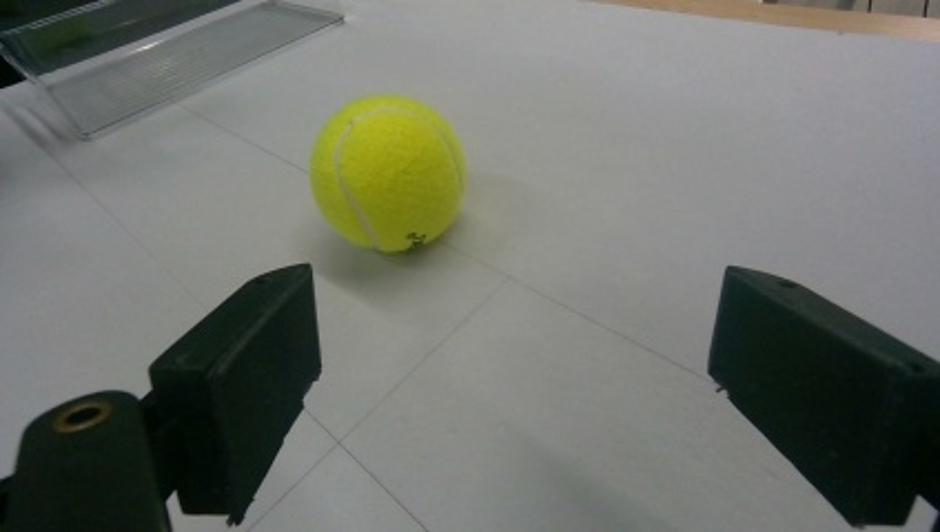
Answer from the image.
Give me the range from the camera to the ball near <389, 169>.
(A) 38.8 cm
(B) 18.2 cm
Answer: (B)
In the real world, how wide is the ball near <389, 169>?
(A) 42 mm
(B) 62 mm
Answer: (B)
